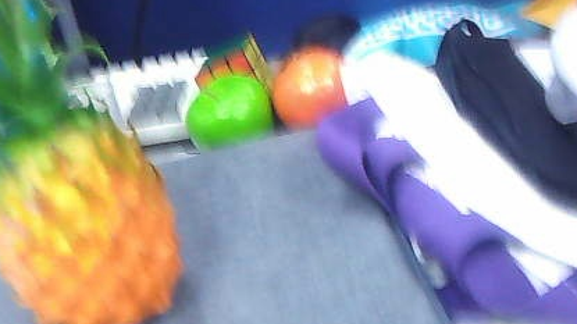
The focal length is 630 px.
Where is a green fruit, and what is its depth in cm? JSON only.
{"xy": [231, 111], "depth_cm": 54.0}
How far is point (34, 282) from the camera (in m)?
0.329
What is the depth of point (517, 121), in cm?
41.4
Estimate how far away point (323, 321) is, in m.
0.333
